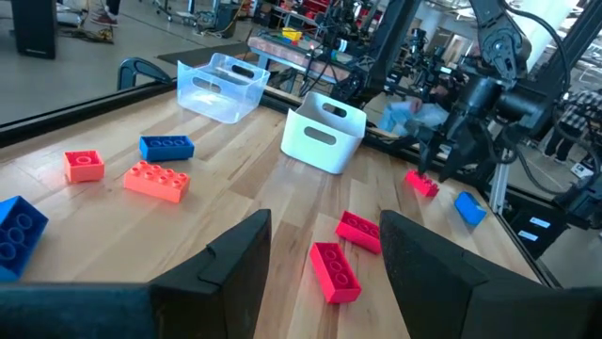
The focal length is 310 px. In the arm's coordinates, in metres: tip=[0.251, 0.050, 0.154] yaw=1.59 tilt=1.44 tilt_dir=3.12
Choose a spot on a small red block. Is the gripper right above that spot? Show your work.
Small red block: at (85, 165)
Going straight down, the gripper lands: below the image
Gap right in the image ≈ -0.210 m
Gap up in the image ≈ 0.203 m
Image right, in the arm's axes = (cos(yaw), sin(yaw)) = (cos(1.59), sin(1.59)) = (-0.019, 1.000)
Image up, in the arm's axes = (-sin(yaw), cos(yaw)) = (-1.000, -0.019)
Move = gap right · image right + gap up · image up = -0.210 · (-0.019, 1.000) + 0.203 · (-1.000, -0.019) = (-0.199, -0.214) m
New position = tip + move = (0.251, 0.050) + (-0.199, -0.214) = (0.052, -0.164) m
Distance to move = √((-0.199)² + (-0.214)²) = 0.292 m
Lined up (within 0.02 m)? 0.292 ≥ 0.02, so no
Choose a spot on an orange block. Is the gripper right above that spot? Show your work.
Orange block: at (153, 180)
Going straight down, the gripper lands: below the image
Gap right in the image ≈ -0.141 m
Gap up in the image ≈ 0.212 m
Image right, in the arm's axes = (cos(yaw), sin(yaw)) = (cos(1.59), sin(1.59)) = (-0.019, 1.000)
Image up, in the arm's axes = (-sin(yaw), cos(yaw)) = (-1.000, -0.019)
Move = gap right · image right + gap up · image up = -0.141 · (-0.019, 1.000) + 0.212 · (-1.000, -0.019) = (-0.209, -0.145) m
New position = tip + move = (0.251, 0.050) + (-0.209, -0.145) = (0.042, -0.095) m
Distance to move = √((-0.209)² + (-0.145)²) = 0.254 m
Lined up (within 0.02 m)? 0.254 ≥ 0.02, so no
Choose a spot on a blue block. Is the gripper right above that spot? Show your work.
Blue block: at (23, 221)
Going straight down, the gripper lands: below the image
Gap right in the image ≈ -0.201 m
Gap up in the image ≈ 0.110 m
Image right, in the arm's axes = (cos(yaw), sin(yaw)) = (cos(1.59), sin(1.59)) = (-0.019, 1.000)
Image up, in the arm's axes = (-sin(yaw), cos(yaw)) = (-1.000, -0.019)
Move = gap right · image right + gap up · image up = -0.201 · (-0.019, 1.000) + 0.110 · (-1.000, -0.019) = (-0.106, -0.203) m
New position = tip + move = (0.251, 0.050) + (-0.106, -0.203) = (0.145, -0.153) m
Distance to move = √((-0.106)² + (-0.203)²) = 0.229 m
Lined up (within 0.02 m)? 0.229 ≥ 0.02, so no
